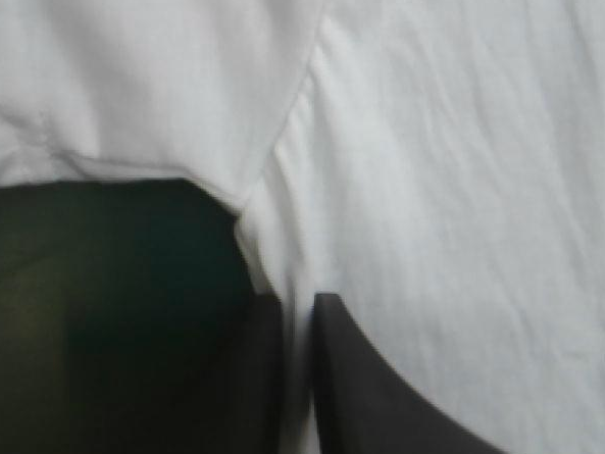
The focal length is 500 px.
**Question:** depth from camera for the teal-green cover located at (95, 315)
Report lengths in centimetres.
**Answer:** 11.8 centimetres

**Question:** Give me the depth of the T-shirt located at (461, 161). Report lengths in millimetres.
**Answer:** 128 millimetres

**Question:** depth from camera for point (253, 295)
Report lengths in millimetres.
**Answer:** 123 millimetres

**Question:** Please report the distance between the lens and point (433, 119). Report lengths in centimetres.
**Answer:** 12.6 centimetres

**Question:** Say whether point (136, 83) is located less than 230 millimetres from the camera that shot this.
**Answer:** yes

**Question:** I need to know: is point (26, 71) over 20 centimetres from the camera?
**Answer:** no

